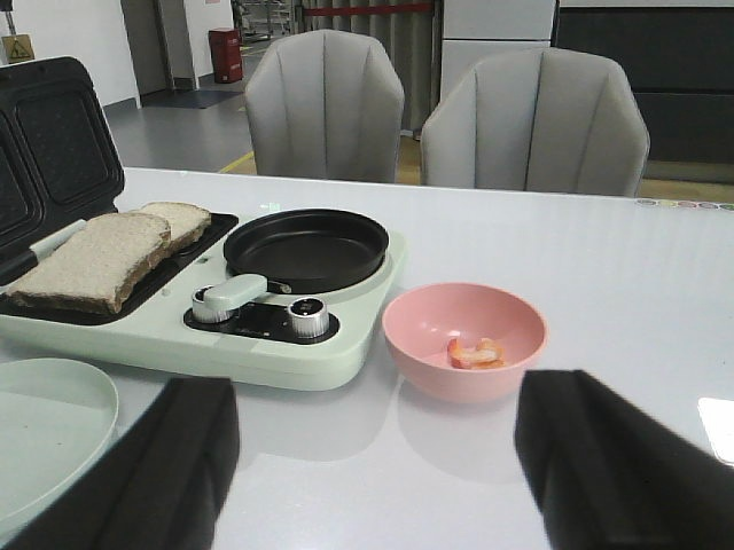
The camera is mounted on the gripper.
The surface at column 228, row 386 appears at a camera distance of 10.3 cm.
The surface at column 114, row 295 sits 48.1 cm from the camera.
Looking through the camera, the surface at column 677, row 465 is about 7.4 cm away.
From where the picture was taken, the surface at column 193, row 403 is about 9.3 cm away.
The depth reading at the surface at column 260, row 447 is 42.2 cm.
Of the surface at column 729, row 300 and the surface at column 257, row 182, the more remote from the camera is the surface at column 257, row 182.
